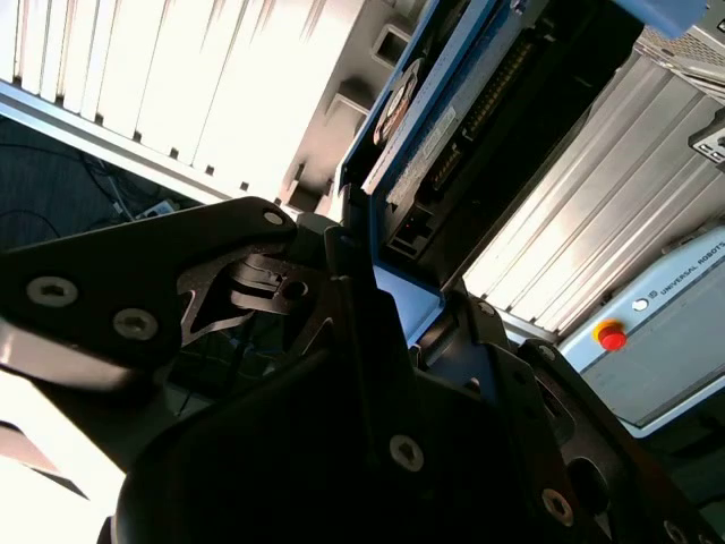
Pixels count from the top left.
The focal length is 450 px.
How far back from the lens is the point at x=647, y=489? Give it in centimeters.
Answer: 9.1 cm.
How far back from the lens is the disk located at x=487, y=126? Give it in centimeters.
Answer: 11.1 cm.
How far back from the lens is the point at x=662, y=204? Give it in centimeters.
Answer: 49.0 cm.
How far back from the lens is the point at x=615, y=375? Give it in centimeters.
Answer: 58.8 cm.
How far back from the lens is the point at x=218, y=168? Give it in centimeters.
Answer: 48.5 cm.
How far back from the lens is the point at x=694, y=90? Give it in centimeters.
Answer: 42.4 cm.
